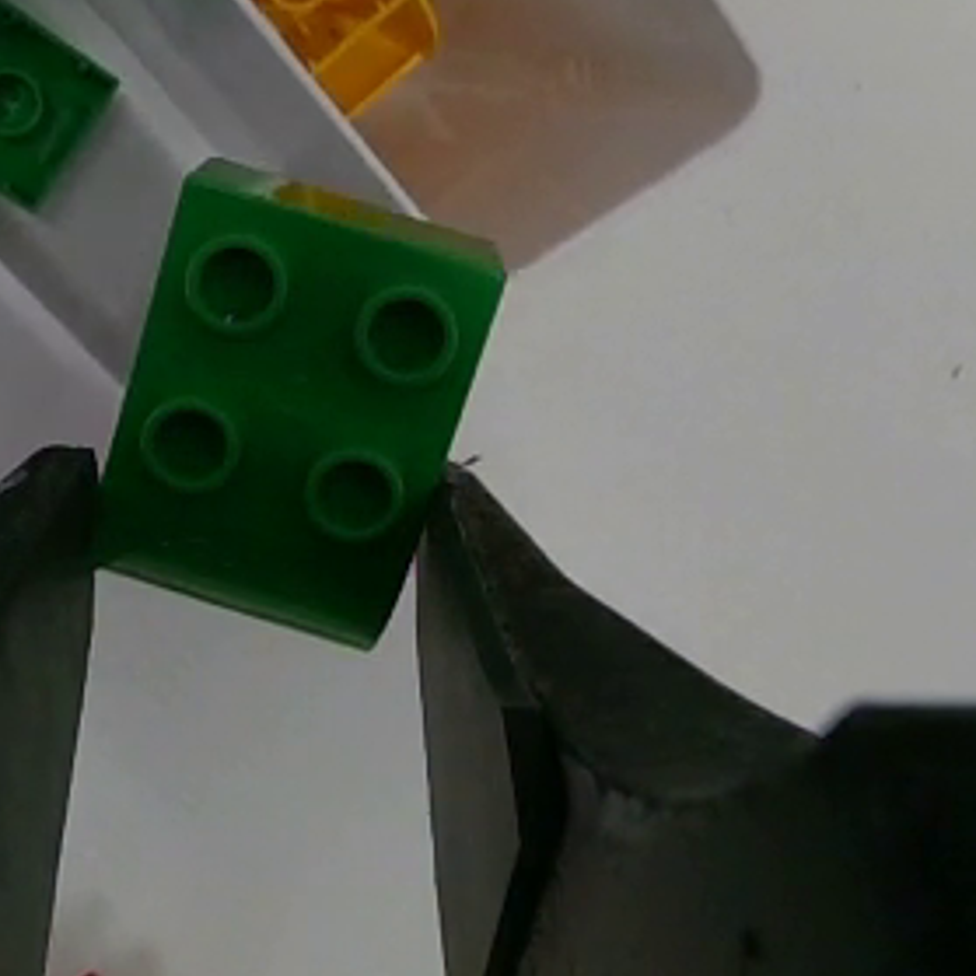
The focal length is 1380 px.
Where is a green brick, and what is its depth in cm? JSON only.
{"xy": [320, 323], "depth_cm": 13.2}
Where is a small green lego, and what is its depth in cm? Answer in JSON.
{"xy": [8, 106], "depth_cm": 27.0}
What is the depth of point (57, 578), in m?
0.123
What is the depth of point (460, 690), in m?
0.099
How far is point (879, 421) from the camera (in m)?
0.388
